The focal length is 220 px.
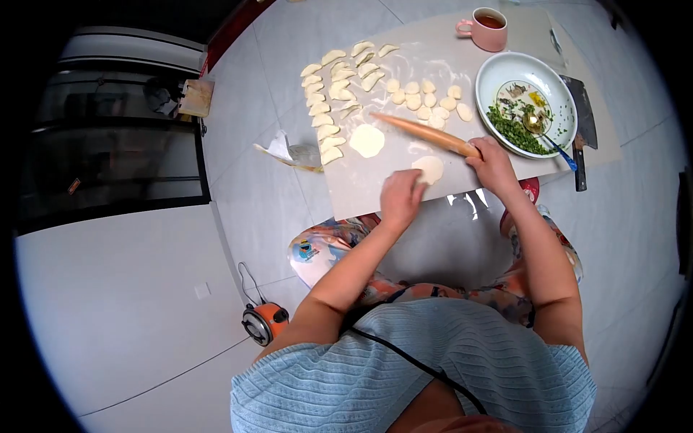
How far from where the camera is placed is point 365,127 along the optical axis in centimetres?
51.0

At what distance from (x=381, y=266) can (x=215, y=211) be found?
1.28 meters

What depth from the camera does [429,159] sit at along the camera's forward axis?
452 millimetres

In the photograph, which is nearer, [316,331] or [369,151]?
[316,331]

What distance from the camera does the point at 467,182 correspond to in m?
0.43

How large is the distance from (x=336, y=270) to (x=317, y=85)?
0.50 meters

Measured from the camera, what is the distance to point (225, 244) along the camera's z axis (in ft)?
4.64

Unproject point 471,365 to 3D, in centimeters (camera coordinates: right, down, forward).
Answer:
(13.0, 15.8, 18.7)

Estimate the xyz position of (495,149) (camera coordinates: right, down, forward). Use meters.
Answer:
(0.247, -0.130, 0.321)

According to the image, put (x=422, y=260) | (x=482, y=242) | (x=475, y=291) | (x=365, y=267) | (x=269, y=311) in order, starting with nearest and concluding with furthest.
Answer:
(x=365, y=267)
(x=475, y=291)
(x=482, y=242)
(x=422, y=260)
(x=269, y=311)

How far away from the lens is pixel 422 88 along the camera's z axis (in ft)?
1.42

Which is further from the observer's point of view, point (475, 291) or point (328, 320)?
point (475, 291)

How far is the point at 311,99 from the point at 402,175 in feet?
1.16

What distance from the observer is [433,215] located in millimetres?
805

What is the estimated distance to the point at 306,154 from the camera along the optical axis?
76.5 cm

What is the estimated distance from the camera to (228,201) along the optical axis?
1.36 metres

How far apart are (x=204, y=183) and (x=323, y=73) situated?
1396 millimetres

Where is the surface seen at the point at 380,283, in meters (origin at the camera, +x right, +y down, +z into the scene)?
(0.063, 0.154, 0.553)

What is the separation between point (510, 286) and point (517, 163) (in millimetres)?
253

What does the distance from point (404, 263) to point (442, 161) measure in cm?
52.9

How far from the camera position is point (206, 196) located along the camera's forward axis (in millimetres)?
1380

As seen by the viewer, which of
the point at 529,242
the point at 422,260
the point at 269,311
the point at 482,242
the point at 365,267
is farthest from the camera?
the point at 269,311

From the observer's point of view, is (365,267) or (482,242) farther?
(482,242)
